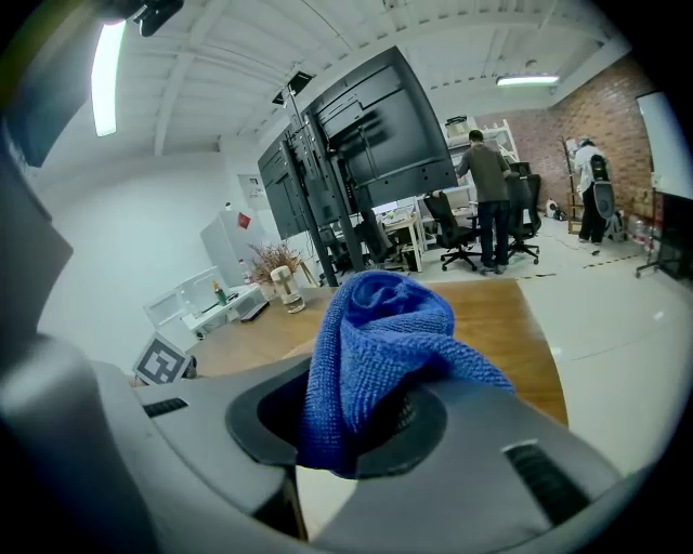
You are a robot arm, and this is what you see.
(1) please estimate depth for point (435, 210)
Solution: approximately 1.74 m
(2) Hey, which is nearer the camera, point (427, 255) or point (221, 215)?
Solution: point (221, 215)
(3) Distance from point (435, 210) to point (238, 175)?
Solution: approximately 2.66 m
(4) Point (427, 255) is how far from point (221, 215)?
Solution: approximately 2.92 m
